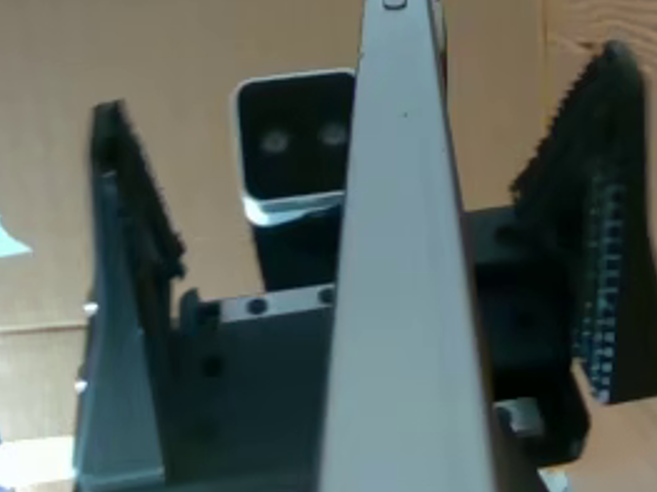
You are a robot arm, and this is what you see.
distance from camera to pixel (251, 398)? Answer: 8.3 in
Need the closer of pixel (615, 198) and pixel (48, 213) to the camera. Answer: pixel (615, 198)
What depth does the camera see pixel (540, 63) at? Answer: 29.8 in
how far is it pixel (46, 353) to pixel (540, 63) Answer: 23.3 in
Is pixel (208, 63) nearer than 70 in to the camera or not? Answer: yes
